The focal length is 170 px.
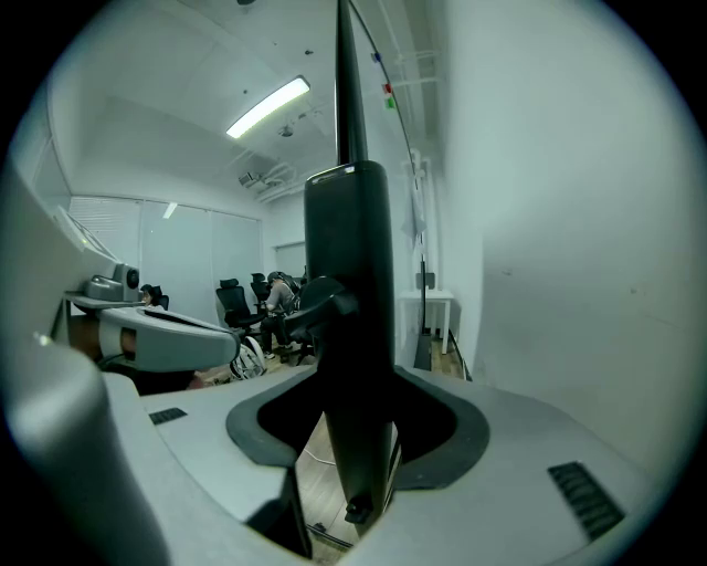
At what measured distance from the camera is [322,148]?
270.9 cm

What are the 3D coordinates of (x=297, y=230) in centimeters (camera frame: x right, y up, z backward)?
(-126.4, 117.3, -345.3)

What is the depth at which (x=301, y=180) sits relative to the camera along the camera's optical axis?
2.847 m

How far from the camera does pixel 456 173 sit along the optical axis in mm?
1552

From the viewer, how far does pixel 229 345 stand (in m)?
0.111

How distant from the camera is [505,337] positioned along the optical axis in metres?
0.746

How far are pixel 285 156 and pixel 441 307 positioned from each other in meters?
4.113

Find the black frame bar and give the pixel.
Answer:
(351,333)

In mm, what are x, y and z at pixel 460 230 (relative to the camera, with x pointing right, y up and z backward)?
(1264, 649, -1780)

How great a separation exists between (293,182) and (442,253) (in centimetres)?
306.0

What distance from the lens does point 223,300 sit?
90.99 inches

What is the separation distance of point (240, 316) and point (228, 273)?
3.146ft

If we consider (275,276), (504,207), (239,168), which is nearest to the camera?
(504,207)

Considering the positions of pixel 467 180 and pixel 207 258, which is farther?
pixel 207 258

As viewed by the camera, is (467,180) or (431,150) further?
(431,150)

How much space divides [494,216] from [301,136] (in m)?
3.321

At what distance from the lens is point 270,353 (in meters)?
2.042

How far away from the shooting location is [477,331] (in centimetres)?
123.6
